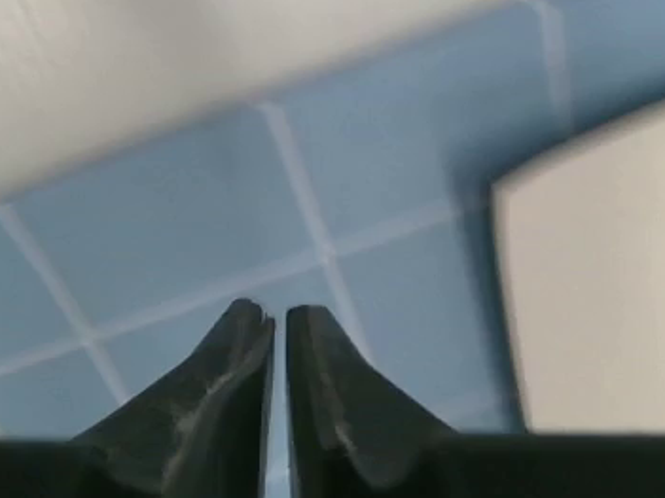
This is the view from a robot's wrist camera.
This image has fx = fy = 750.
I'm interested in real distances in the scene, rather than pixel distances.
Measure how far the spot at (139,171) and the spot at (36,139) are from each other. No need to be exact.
The estimated distance from the spot at (36,139) to the spot at (139,171) is 1 inch.
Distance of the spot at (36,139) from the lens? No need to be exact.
The depth of the spot at (36,139) is 8 inches.
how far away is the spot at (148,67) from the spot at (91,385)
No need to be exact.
From the spot at (91,385) to the spot at (148,67) it is 4 inches.
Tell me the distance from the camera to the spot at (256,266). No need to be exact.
The scene depth at the spot at (256,266) is 9 inches.
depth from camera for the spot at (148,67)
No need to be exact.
The spot at (148,67) has a depth from the camera of 8 inches.
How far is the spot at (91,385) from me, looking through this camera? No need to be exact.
From the lens, the spot at (91,385) is about 10 inches away.
